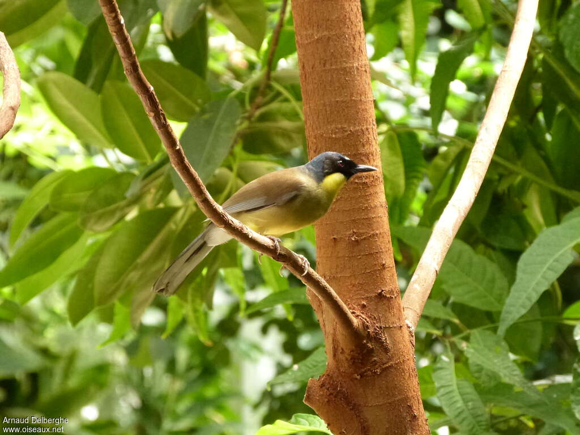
How much distance separates the camera from the spot at (352, 348)? (in cm) Leave out the unit. 77.8
Compute the depth of the bird at (271, 209) in camera coordinates. (in cm) Leave out the unit. 90.9
Find the distance between the green leaf at (463, 272) and the camera. (in cm) Leave out the unit. 97.8
